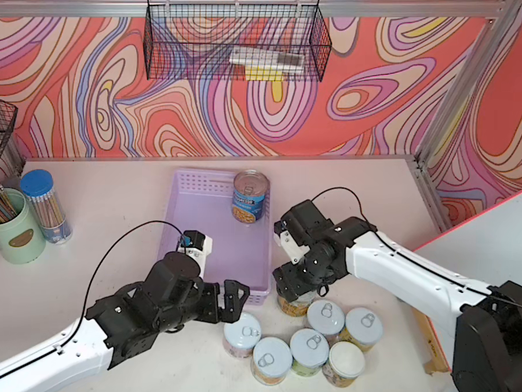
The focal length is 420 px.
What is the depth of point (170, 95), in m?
1.102
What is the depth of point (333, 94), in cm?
111.9
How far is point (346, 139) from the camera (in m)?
1.222
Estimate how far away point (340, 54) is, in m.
1.029
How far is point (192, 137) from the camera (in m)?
1.217
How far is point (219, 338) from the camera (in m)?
0.904
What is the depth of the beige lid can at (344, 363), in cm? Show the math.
True size ≈ 8.9 cm
Endpoints: (333, 384), (354, 342)
Size in the image = √((354 - 333)² + (384 - 342)²) = 47 px
Depth = focal length × true size / size in the image = 420 × 8.9 / 47 = 79.5 cm
